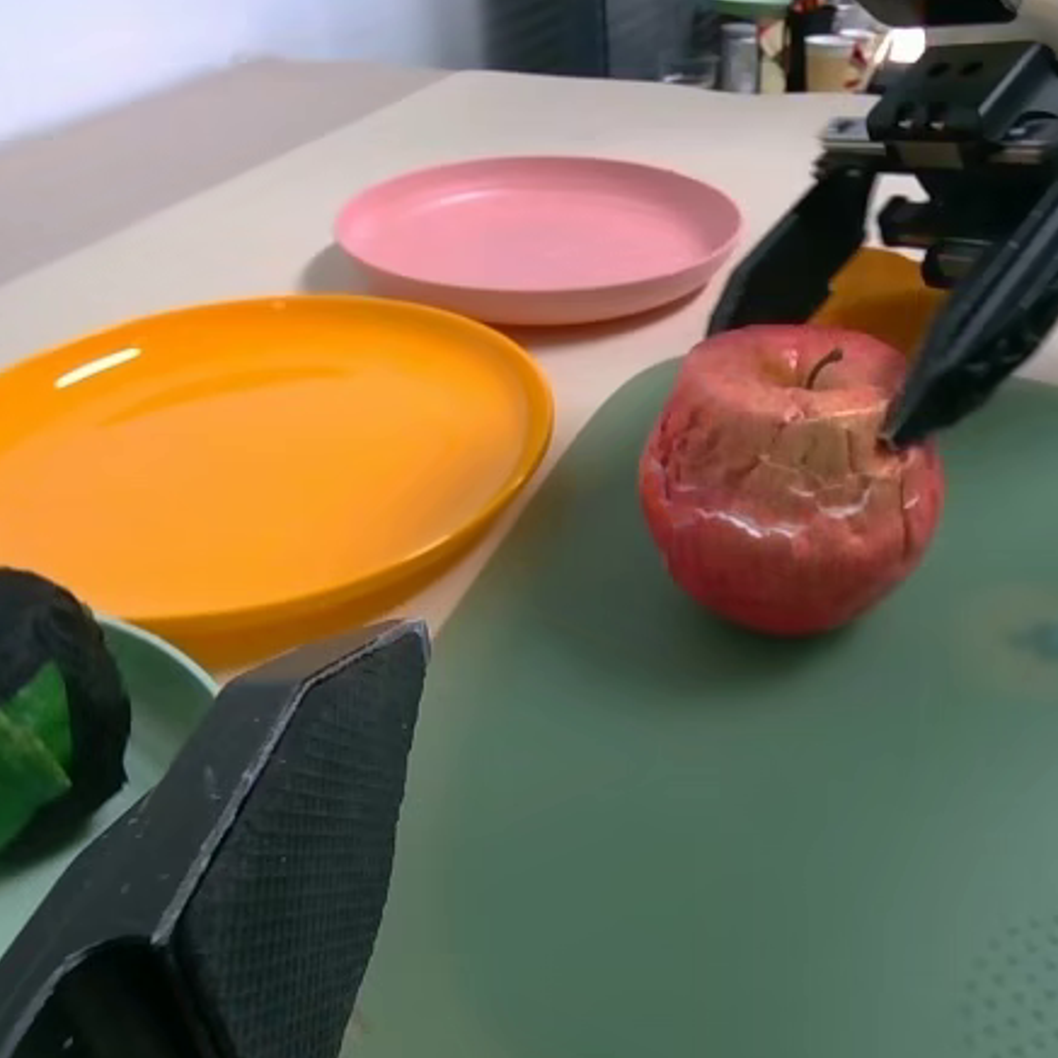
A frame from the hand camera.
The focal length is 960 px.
(1) Do you know how wide the pink-red apple is? In centimetres, please. Leave out the unit.
Solution: 5.8
(2) Do you think the pink-red apple or the pink plate is closer to the camera?
Solution: pink-red apple
